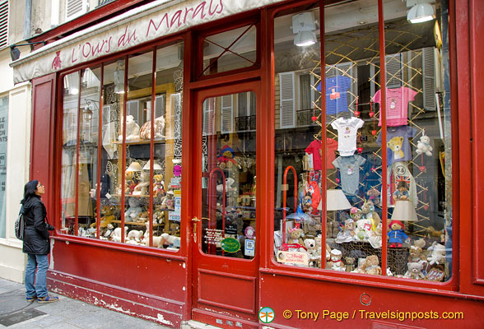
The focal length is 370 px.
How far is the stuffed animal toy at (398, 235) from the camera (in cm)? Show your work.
Edges: (398, 220), (398, 247)
Actual size ≈ 25.1 cm
Size in pixels = 247 - 220 = 27 px
Depth = focal length × actual size / size in pixels = 370 × 25.1 / 27 = 344.0 cm
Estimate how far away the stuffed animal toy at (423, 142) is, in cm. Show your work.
Edges: (422, 131), (422, 154)
Actual size ≈ 21.0 cm
Size in pixels = 154 - 131 = 23 px
Depth = focal length × actual size / size in pixels = 370 × 21.0 / 23 = 337.8 cm
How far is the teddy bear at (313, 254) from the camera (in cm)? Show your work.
Edges: (316, 237), (318, 268)
Actual size ≈ 31.7 cm
Size in pixels = √((318 - 316)² + (268 - 237)²) = 31 px
Depth = focal length × actual size / size in pixels = 370 × 31.7 / 31 = 378.4 cm
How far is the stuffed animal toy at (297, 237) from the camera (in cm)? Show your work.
Edges: (295, 227), (295, 243)
Actual size ≈ 17.7 cm
Size in pixels = 243 - 227 = 16 px
Depth = focal length × actual size / size in pixels = 370 × 17.7 / 16 = 409.3 cm
